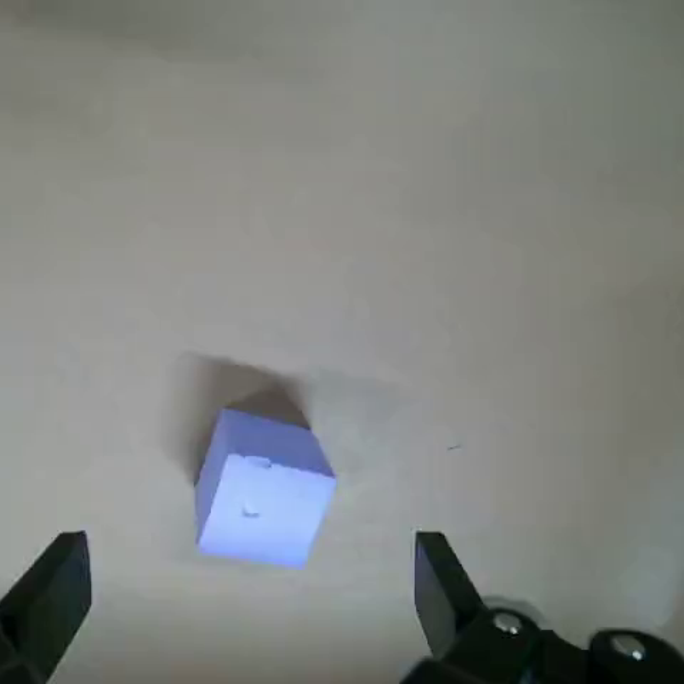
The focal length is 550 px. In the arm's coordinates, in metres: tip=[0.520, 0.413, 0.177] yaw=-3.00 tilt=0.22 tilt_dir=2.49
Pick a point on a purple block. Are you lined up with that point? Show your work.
Purple block: at (264, 489)
Spot straight below the gripper: (227, 360)
Offset right in the image: about 0.014 m
Offset up in the image: about -0.051 m
Image right, in the arm's axes = (cos(yaw), sin(yaw)) = (cos(-3.00), sin(-3.00)) = (-0.990, -0.141)
Image up, in the arm's axes = (-sin(yaw), cos(yaw)) = (0.141, -0.990)
Move = offset right * image right + offset up * image up = 0.014 * (-0.990, -0.141) + (-0.051) * (0.141, -0.990) = (-0.021, 0.049) m
Goal = tip + move = (0.520, 0.413) + (-0.021, 0.049) = (0.499, 0.462) m
Distance to move = sqrt((-0.021)^2 + 0.049^2) = 0.053 m
Lined up (within 0.02 m)? 0.053 >= 0.02, so no
